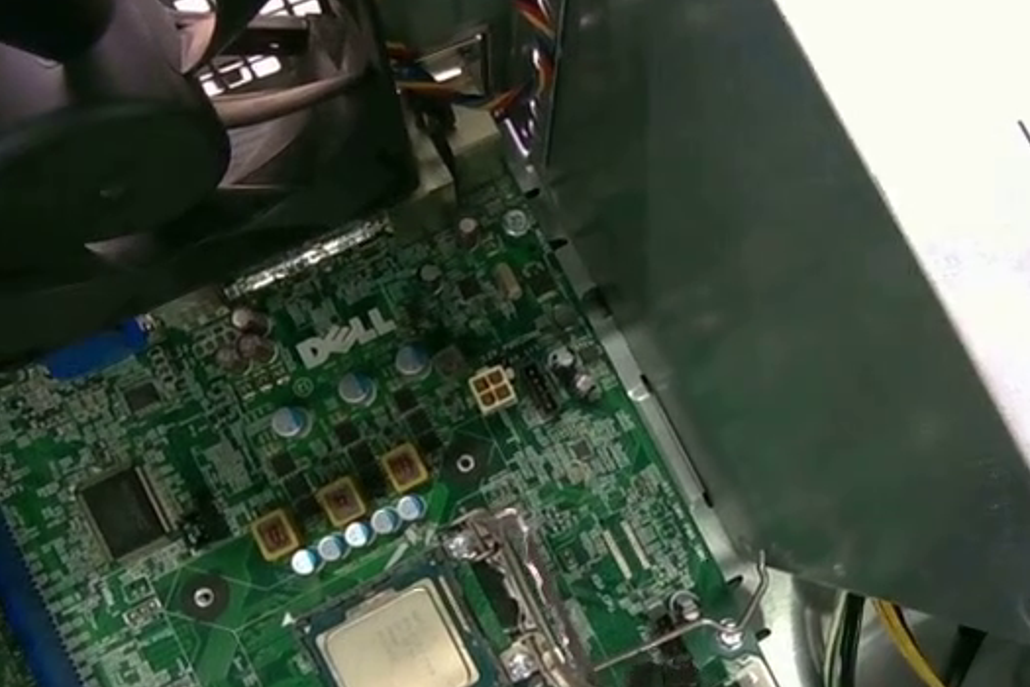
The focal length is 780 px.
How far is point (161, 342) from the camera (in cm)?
20.8
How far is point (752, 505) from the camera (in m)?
0.20
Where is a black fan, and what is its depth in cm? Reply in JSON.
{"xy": [140, 189], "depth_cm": 12.3}
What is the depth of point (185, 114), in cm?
11.4
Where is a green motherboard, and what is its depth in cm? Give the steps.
Position in the image: (279, 519)
Edge pixels: (75, 666), (631, 404)
Span in the image = sqrt((631 - 75)**2 + (666 - 404)**2) = 615 px
Real span ~ 15.9 cm
Depth = focal length * real span / span in the image = 780 * 15.9 / 615 = 20.2 cm
